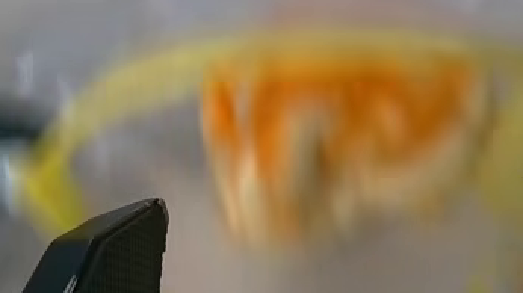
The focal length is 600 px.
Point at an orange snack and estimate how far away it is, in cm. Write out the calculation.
Pixel: (321, 150)
Opposite edges: (209, 157), (476, 141)
Span in the image = √((476 − 209)² + (157 − 141)²) = 267 px
Physical span ≈ 8.2 cm
Distance = focal length × physical span ÷ span in the image = 600 × 8.2 ÷ 267 = 18.4 cm
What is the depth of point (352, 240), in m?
0.16
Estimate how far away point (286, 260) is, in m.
0.17
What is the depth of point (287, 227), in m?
0.17
